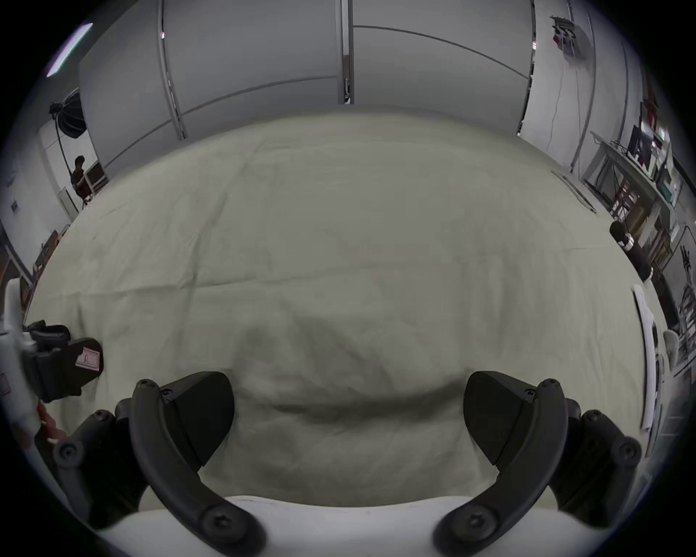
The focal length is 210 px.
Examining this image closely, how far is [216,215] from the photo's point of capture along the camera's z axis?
0.465 ft

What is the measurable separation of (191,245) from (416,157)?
23.4 centimetres

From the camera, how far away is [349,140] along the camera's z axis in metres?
0.23

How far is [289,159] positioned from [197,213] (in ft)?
0.37

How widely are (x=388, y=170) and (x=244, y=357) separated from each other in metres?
0.18

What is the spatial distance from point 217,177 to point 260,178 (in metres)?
0.07

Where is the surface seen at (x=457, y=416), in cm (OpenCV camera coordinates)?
(4.6, 5.8, 6.7)

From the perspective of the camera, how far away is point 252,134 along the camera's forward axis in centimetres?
30.0

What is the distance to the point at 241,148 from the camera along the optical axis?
24.7cm

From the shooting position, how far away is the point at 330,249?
117 mm

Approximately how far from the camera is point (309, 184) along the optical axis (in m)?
0.16

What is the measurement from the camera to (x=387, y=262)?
0.366ft

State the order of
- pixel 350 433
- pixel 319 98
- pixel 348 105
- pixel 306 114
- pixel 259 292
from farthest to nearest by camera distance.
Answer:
pixel 319 98 > pixel 348 105 > pixel 306 114 > pixel 259 292 > pixel 350 433

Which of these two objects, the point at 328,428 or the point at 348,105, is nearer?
the point at 328,428

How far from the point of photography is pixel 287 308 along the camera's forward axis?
0.10 m

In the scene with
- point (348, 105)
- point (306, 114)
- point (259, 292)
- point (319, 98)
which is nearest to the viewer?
point (259, 292)

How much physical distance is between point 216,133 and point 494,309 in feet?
2.20

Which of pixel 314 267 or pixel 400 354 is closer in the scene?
pixel 400 354

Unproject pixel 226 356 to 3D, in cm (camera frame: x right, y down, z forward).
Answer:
(-5.7, 3.6, 8.2)

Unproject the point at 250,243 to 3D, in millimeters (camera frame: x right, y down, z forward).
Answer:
(-62, -23, 121)

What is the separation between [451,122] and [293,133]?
17.31 inches

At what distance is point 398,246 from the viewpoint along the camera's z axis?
0.386ft

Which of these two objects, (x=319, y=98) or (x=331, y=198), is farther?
(x=319, y=98)
